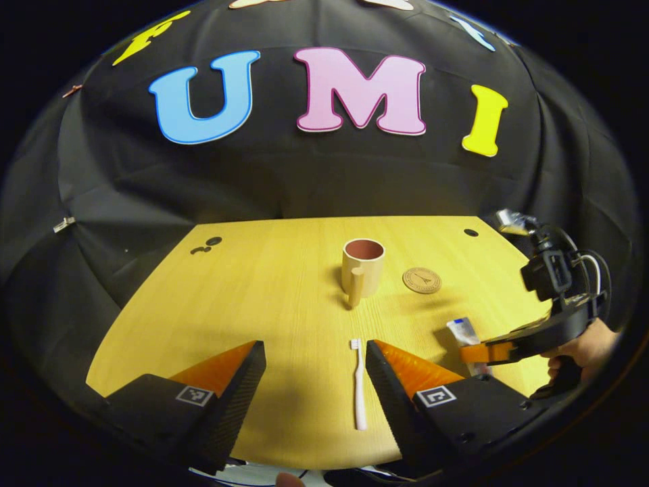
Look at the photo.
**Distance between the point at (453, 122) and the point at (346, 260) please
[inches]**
24.0 in

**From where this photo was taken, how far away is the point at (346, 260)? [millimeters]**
377 mm

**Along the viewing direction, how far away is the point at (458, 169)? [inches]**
23.7 in

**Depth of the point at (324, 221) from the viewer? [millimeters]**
691 mm

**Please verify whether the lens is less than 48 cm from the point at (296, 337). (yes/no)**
yes

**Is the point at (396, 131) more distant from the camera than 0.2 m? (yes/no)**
yes

